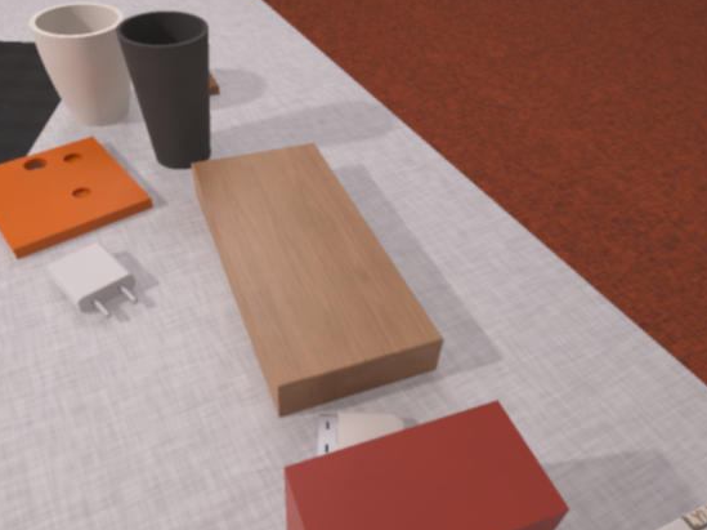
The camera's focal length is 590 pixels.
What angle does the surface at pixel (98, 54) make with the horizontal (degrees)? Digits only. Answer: 87
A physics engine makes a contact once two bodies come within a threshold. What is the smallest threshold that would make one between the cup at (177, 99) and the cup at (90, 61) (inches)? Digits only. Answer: 1.6
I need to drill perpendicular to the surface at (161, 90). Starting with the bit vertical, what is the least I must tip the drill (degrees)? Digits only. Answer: 85
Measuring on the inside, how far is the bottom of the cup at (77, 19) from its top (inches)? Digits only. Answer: 3.3
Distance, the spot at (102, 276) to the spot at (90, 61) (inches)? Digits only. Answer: 8.5
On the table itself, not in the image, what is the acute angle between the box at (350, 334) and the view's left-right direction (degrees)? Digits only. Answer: 68
